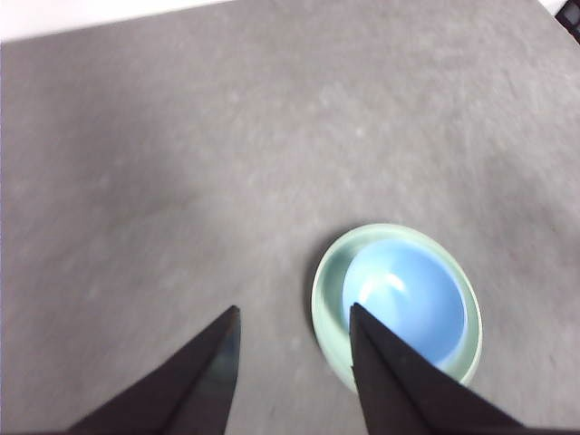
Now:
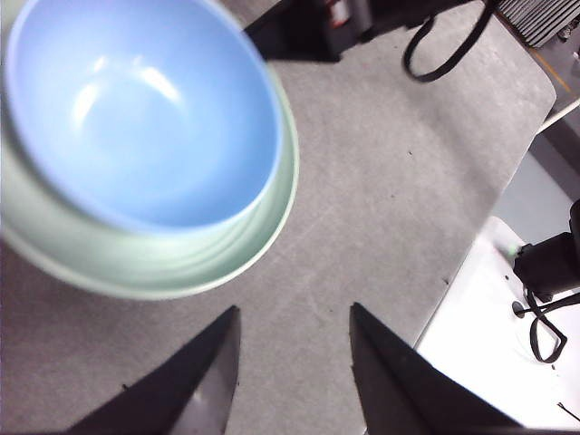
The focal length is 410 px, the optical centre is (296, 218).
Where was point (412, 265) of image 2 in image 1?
out of view
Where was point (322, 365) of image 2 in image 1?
out of view
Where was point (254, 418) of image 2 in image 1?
out of view
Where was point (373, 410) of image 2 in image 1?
on the gripper
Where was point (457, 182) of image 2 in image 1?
out of view
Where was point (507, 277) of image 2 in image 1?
out of view
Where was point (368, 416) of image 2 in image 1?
on the gripper
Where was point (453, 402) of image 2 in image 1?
on the gripper
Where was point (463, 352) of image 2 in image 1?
out of view
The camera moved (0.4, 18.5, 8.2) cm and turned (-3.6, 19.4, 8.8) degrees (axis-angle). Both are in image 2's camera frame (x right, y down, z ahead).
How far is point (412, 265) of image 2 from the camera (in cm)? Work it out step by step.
Match in image 1: out of view, so can't triangulate
Depth ~ 42.5 cm
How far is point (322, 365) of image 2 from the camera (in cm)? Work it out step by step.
Match in image 1: out of view, so can't triangulate
Depth ~ 33.0 cm
